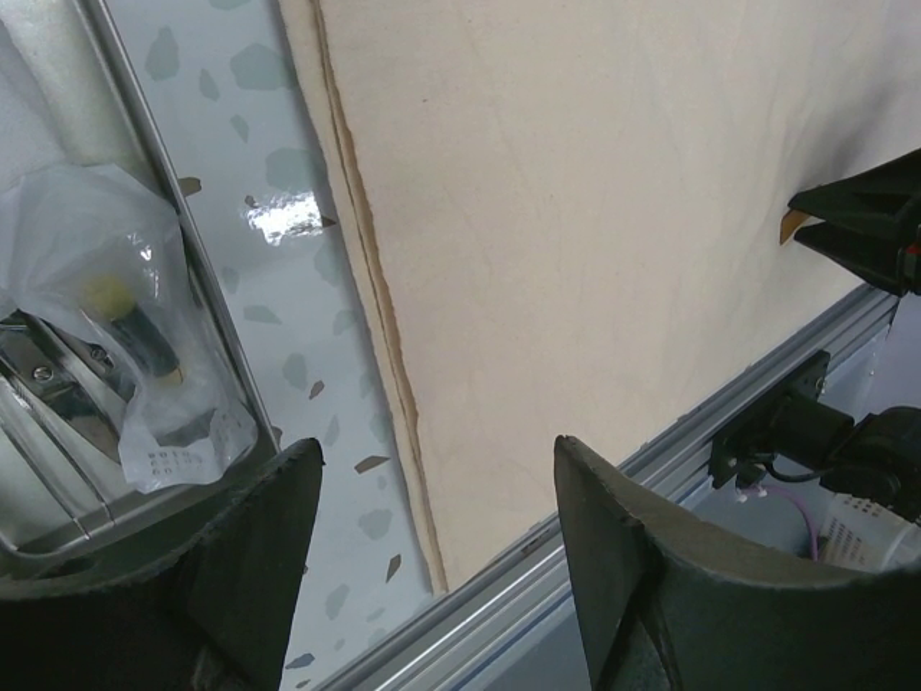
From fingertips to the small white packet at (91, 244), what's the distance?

It measures 10.7 cm.

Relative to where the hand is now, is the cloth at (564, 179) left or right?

Right, no doubt.

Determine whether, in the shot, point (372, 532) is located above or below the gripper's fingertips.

In the shot, point (372, 532) is below the gripper's fingertips.

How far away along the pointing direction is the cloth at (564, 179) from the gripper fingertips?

15.7 cm more.

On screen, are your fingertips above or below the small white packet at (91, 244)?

In the image, the fingertips are below the small white packet at (91, 244).

